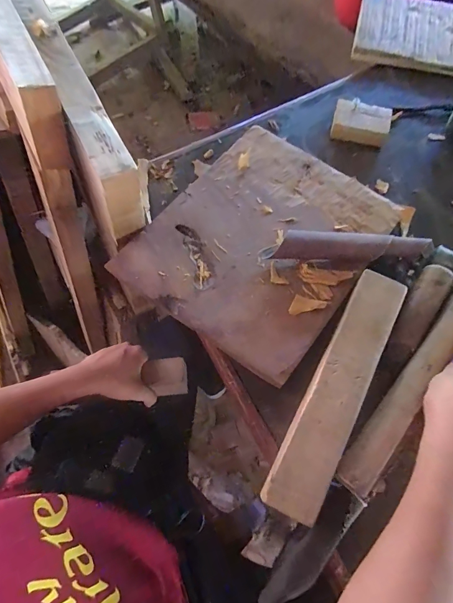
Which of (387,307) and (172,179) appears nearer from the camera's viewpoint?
(387,307)

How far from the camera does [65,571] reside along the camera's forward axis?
10.50 inches

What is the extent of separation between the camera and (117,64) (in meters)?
1.534

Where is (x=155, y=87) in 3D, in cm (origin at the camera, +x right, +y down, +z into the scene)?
(-28.1, -85.4, 151.3)

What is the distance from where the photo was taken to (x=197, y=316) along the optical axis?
15.05 inches

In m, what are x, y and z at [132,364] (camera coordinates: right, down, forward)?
(-0.133, 0.090, 0.503)

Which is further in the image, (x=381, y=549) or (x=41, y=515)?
(x=41, y=515)

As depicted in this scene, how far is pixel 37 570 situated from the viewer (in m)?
0.245

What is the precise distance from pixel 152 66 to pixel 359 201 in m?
1.431

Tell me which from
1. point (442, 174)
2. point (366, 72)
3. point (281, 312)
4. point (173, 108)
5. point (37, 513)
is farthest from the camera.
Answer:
point (173, 108)

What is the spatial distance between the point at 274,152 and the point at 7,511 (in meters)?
0.455

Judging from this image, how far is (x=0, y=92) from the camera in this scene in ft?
1.620

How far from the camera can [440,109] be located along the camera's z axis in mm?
502

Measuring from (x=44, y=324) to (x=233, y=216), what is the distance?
0.673 m

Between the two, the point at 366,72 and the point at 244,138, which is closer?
the point at 244,138

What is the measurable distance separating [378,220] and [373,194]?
3.6 cm

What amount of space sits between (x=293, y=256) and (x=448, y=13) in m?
0.481

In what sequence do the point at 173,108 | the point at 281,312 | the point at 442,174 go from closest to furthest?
1. the point at 281,312
2. the point at 442,174
3. the point at 173,108

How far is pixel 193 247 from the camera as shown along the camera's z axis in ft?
1.354

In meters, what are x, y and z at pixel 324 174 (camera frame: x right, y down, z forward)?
(0.119, -0.152, 0.441)

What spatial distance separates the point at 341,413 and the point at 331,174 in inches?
11.16

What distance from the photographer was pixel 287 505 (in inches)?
11.27

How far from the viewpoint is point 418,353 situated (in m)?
0.350
